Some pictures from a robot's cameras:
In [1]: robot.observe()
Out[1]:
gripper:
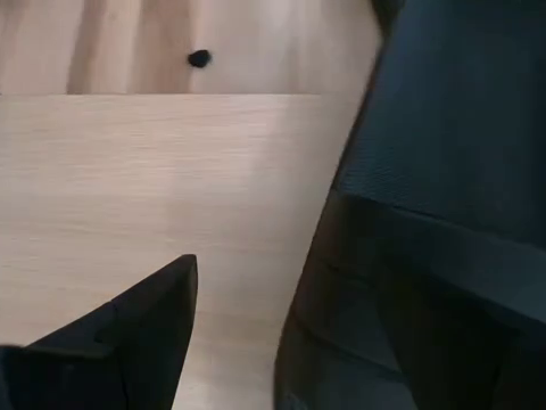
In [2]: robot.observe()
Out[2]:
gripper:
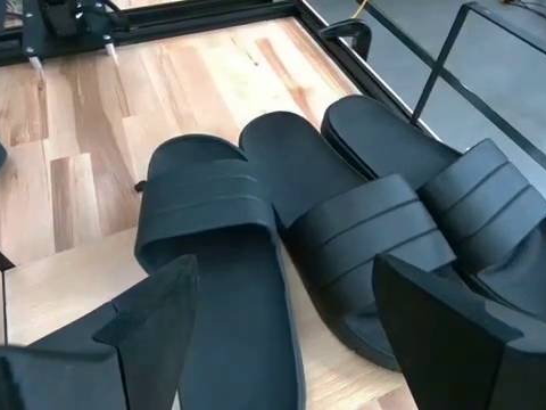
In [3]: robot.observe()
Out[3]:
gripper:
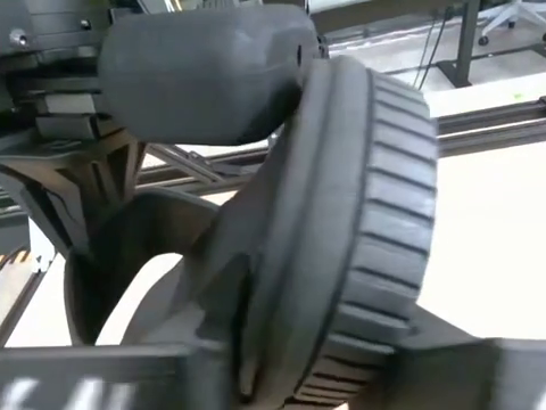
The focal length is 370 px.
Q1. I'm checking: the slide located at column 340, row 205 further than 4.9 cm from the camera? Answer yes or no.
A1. Yes.

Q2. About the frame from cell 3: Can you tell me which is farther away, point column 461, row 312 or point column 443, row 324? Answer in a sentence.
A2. In terms of distance to the camera, between point column 461, row 312 and point column 443, row 324 the larger belongs to point column 461, row 312.

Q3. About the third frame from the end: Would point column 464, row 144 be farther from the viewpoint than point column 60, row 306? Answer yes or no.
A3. No.

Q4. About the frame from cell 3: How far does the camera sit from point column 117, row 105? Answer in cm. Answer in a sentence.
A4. Point column 117, row 105 has a depth from the camera of 9.2 cm.

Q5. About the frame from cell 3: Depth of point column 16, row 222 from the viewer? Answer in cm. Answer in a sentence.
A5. The z-distance from the camera to point column 16, row 222 is 53.2 cm.

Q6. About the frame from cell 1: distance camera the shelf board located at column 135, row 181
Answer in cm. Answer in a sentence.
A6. The distance from the camera to the shelf board located at column 135, row 181 is 18.4 cm.

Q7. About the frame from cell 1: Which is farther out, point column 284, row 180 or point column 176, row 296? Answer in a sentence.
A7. Between point column 176, row 296 and point column 284, row 180, the one that lies farther from the camera is point column 284, row 180.

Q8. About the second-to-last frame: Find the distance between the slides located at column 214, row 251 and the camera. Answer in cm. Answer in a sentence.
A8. Along the camera's viewing axis, the slides located at column 214, row 251 is 27.0 cm out.

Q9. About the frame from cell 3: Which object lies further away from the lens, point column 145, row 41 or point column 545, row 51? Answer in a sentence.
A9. For point column 145, row 41 versus point column 545, row 51, the deeper object is point column 545, row 51.

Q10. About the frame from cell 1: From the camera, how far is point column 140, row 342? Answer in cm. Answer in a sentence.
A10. The z-distance from the camera to point column 140, row 342 is 6.4 cm.

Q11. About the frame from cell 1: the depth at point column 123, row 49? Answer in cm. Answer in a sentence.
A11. Looking through the camera, point column 123, row 49 is about 25.0 cm away.

